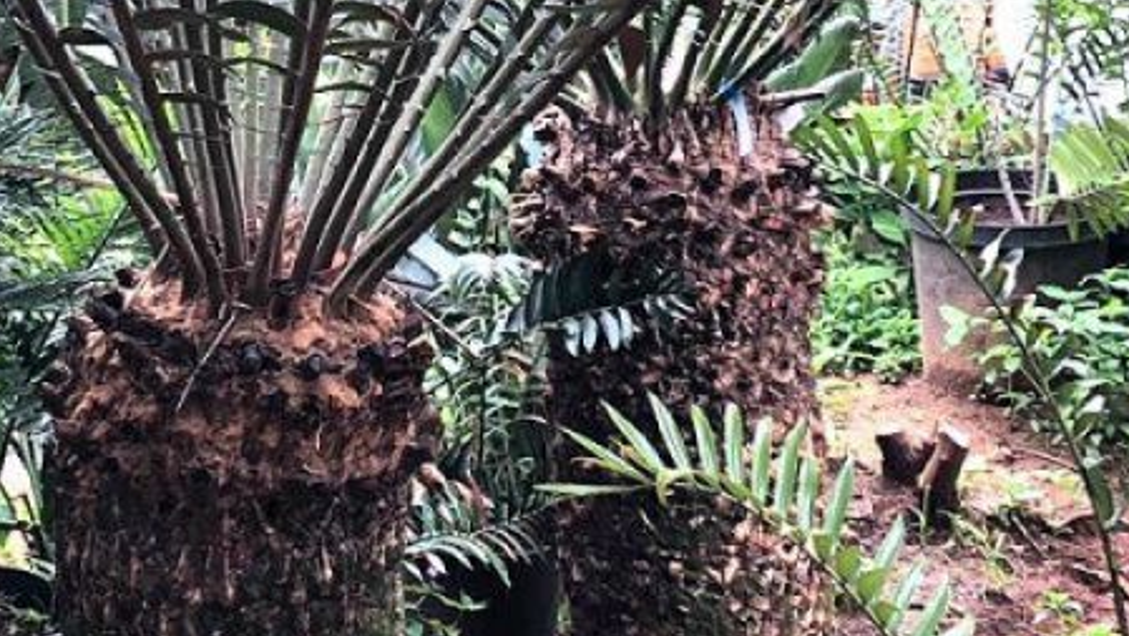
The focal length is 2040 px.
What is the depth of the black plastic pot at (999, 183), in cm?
629.7
